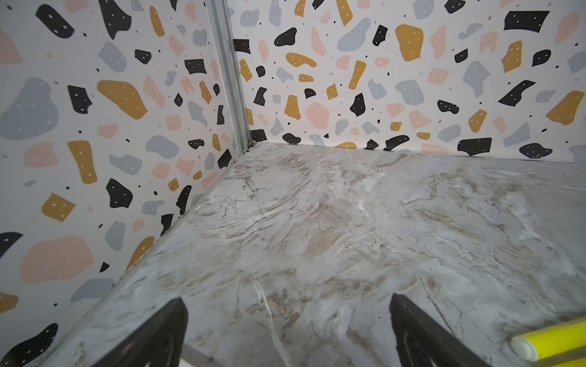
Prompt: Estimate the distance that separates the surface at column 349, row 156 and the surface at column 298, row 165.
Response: Around 4.3 in, point to point.

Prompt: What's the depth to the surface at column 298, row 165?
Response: About 16.8 in from the camera.

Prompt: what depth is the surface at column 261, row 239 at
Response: Roughly 11.0 in.

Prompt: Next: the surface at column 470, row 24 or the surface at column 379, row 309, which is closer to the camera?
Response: The nearer one is the surface at column 379, row 309.

